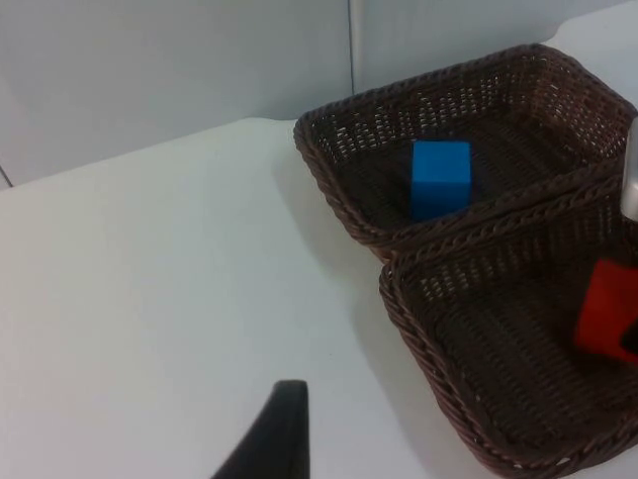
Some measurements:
The spot at pixel x=71, y=426 and the spot at pixel x=226, y=124 differ in depth, and the closer of them is the spot at pixel x=71, y=426.
The camera is separated from the spot at pixel x=152, y=417 by 47.8 cm.
The camera sees the spot at pixel x=532, y=116 at a depth of 65.0 cm.
Between the spot at pixel x=54, y=337 and the spot at pixel x=472, y=89, the one that lies farther from the camera is the spot at pixel x=472, y=89.
In camera coordinates, the spot at pixel x=285, y=257 has a depth of 57.5 cm.
From the spot at pixel x=285, y=257 to the spot at pixel x=472, y=89 it is 26.0 cm.
